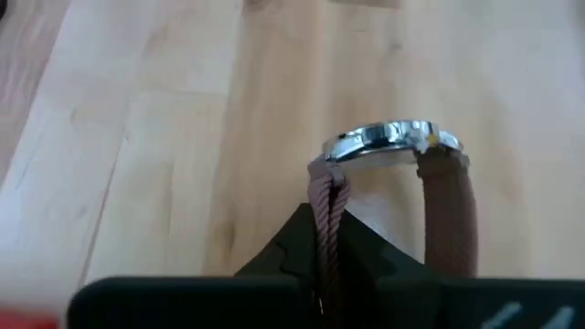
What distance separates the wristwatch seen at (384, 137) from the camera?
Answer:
about 3.4 inches
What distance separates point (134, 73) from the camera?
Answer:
about 5.5 inches
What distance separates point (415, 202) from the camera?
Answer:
about 5.0 inches
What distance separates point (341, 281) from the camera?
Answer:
about 3.2 inches
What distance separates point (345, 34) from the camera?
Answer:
about 5.9 inches
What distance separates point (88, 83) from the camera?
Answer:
about 5.4 inches
